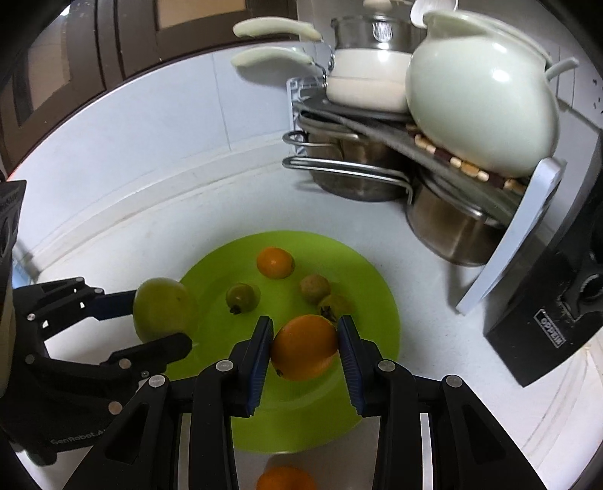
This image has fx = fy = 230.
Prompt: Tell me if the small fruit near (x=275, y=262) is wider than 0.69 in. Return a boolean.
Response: true

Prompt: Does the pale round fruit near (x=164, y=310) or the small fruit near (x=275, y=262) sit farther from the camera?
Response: the small fruit

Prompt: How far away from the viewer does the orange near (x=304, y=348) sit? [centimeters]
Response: 10.2 cm

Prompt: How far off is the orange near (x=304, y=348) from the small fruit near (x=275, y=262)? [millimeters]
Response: 128 mm

